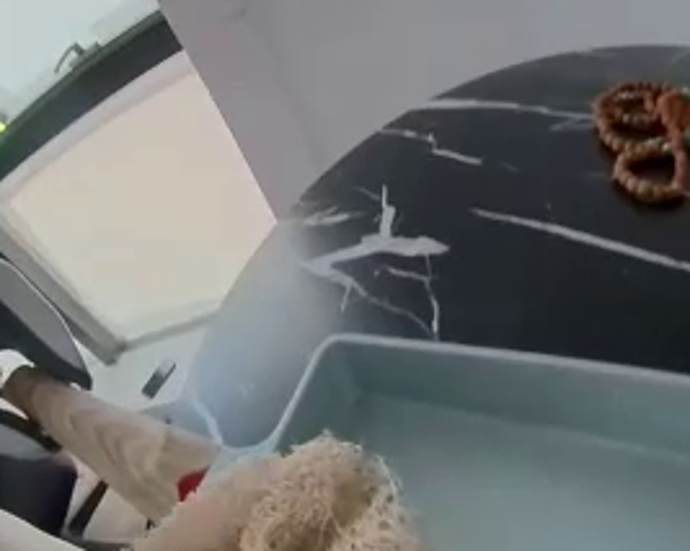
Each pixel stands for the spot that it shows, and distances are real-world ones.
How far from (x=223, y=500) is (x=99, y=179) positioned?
115.9 cm

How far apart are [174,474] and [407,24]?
0.667 m

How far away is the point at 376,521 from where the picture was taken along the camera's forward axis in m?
0.102

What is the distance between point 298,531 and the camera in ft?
0.319

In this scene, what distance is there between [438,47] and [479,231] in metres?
0.491

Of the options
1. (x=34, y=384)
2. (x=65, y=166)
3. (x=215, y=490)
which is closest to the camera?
(x=215, y=490)

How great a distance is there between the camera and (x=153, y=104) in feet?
2.952

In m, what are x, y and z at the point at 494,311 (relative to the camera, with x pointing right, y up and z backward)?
(0.076, -0.016, -0.198)

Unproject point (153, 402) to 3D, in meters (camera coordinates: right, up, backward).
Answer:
(-0.618, -0.397, -1.121)

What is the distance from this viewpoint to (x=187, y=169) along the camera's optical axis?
3.318ft

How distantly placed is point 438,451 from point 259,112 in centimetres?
62.3

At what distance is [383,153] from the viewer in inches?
14.23

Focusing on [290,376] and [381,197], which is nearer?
[290,376]

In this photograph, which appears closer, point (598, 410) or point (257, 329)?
point (598, 410)

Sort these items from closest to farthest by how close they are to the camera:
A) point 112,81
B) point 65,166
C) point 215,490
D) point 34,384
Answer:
point 215,490
point 34,384
point 112,81
point 65,166

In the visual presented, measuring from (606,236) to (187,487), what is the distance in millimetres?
248

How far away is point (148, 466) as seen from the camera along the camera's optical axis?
12.7 centimetres

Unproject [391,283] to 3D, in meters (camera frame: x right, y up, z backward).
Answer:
(0.027, -0.004, -0.235)

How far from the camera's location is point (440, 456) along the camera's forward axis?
148 millimetres

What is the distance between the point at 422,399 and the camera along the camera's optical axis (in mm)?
169

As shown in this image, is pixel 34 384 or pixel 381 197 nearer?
pixel 34 384

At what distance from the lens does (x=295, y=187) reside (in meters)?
0.727

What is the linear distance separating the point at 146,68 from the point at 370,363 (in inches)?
36.65
